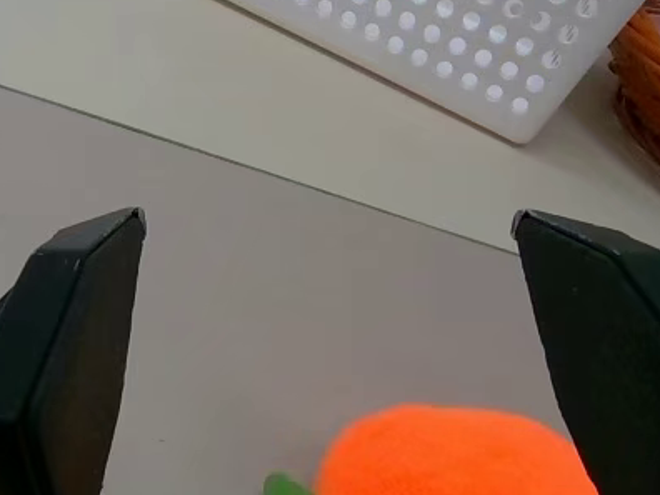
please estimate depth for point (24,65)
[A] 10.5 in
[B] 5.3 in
[A]
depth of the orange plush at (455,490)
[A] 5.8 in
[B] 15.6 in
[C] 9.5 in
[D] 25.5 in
[A]
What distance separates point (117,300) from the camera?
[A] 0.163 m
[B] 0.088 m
[B]
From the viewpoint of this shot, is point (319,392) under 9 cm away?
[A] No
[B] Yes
[A]
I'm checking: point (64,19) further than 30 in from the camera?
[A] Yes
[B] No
[B]
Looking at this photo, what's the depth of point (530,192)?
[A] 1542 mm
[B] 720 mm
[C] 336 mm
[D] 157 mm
[C]
